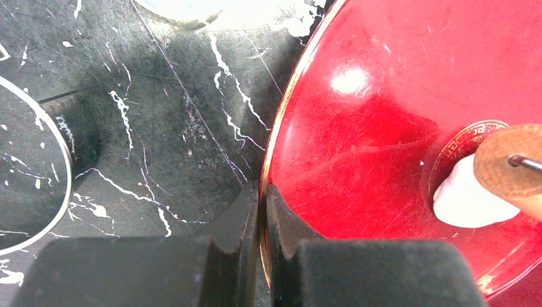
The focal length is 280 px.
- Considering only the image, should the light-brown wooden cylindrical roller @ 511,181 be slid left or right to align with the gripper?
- Left
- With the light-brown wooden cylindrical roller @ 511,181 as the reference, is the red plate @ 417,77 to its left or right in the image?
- Left
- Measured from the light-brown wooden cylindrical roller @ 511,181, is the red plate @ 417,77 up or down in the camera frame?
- Up
